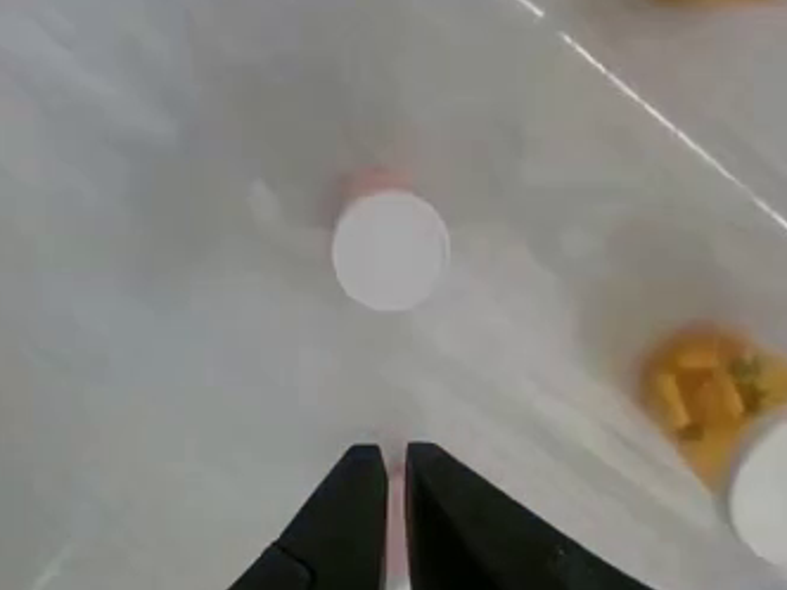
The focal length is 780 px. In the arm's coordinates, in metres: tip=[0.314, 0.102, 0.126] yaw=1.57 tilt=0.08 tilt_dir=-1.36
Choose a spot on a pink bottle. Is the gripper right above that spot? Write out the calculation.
Pink bottle: pixel (389, 245)
Spot straight below the gripper: (397, 262)
Offset right in the image ≈ -0.003 m
Offset up in the image ≈ 0.019 m
Image right, in the arm's axes = (cos(yaw), sin(yaw)) = (cos(1.57), sin(1.57)) = (0.001, 1.000)
Image up, in the arm's axes = (-sin(yaw), cos(yaw)) = (-1.000, 0.001)
Move = offset right × image right + offset up × image up = -0.003 × (0.001, 1.000) + 0.019 × (-1.000, 0.001) = (-0.019, -0.003) m
New position = tip + move = (0.314, 0.102) + (-0.019, -0.003) = (0.295, 0.099) m
Distance to move = √((-0.019)² + (-0.003)²) = 0.019 m
Lined up (within 0.02 m)? 0.019 < 0.02, so yes
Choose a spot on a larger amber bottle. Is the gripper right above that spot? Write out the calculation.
Larger amber bottle: pixel (776, 446)
Spot straight below the gripper: (397, 262)
Offset right in the image ≈ 0.084 m
Offset up in the image ≈ -0.025 m
Image right, in the arm's axes = (cos(yaw), sin(yaw)) = (cos(1.57), sin(1.57)) = (0.001, 1.000)
Image up, in the arm's axes = (-sin(yaw), cos(yaw)) = (-1.000, 0.001)
Move = offset right × image right + offset up × image up = 0.084 × (0.001, 1.000) + (-0.025) × (-1.000, 0.001) = (0.025, 0.084) m
New position = tip + move = (0.314, 0.102) + (0.025, 0.084) = (0.339, 0.186) m
Distance to move = √(0.025² + 0.084²) = 0.088 m
Lined up (within 0.02 m)? 0.088 ≥ 0.02, so no
